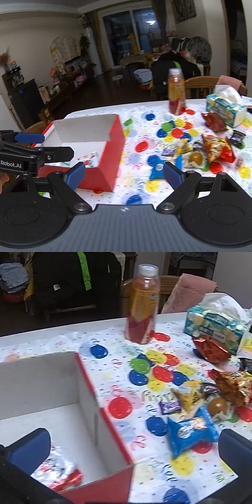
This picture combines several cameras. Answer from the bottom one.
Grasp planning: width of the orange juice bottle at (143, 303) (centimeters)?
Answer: It measures about 6.3 cm.
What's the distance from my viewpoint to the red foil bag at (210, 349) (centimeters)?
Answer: The red foil bag at (210, 349) sits about 57.3 cm away.
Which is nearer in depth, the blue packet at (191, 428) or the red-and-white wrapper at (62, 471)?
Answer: Closer: the red-and-white wrapper
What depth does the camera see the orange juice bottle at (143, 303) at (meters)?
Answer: 0.558 m.
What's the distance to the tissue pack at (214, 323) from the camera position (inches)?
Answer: Roughly 24.2 in.
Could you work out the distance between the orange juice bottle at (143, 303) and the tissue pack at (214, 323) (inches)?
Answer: Just about 7.4 in.
